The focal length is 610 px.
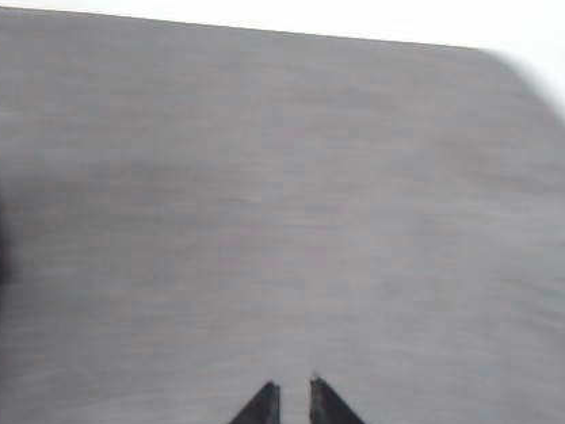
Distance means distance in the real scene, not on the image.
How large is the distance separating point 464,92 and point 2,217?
1.556ft

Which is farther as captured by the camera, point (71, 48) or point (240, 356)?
point (71, 48)

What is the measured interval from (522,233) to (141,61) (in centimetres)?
37.6

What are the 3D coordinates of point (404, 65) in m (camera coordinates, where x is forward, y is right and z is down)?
(0.688, 0.135, -0.161)

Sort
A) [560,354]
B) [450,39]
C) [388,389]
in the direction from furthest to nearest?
[450,39], [560,354], [388,389]

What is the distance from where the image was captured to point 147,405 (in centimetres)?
31.5

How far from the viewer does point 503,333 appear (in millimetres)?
397

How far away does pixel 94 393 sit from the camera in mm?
316

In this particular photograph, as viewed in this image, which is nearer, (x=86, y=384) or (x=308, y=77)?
(x=86, y=384)

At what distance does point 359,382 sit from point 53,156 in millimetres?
280

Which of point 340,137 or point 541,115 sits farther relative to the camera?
point 541,115

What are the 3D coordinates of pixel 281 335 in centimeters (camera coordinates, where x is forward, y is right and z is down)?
(36.6, -0.1, 7.5)

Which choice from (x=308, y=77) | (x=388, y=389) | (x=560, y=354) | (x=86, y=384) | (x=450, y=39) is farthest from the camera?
(x=450, y=39)

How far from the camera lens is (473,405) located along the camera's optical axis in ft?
1.143

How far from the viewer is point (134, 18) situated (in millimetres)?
661

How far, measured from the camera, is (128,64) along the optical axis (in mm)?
585

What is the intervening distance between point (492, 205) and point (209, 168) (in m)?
0.236

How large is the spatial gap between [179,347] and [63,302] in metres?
0.074

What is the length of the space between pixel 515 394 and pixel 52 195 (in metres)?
0.329

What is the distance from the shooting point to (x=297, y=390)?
337 mm

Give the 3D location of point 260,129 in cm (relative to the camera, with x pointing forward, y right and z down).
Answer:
(53.8, -1.9, -7.1)

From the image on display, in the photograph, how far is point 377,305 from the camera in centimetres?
39.9

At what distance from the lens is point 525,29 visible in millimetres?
751
